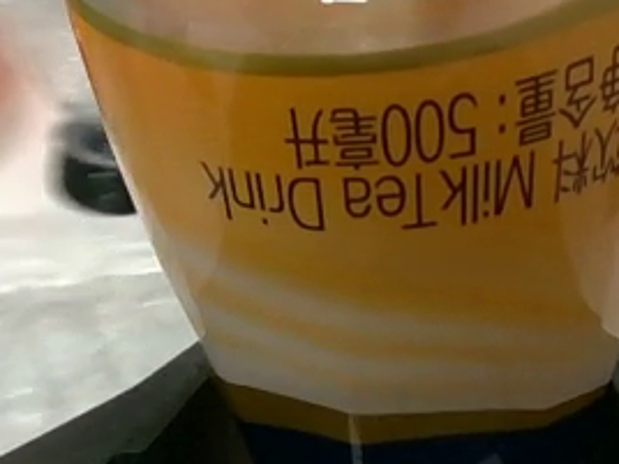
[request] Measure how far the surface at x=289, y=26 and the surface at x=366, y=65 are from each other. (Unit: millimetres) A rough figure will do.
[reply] 7
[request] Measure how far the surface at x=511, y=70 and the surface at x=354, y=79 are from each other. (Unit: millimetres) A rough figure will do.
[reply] 14
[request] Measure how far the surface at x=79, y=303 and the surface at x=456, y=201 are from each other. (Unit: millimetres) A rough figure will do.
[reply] 266
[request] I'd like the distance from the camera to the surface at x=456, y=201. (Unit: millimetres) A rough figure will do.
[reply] 82
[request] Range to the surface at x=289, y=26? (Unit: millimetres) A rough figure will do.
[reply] 75
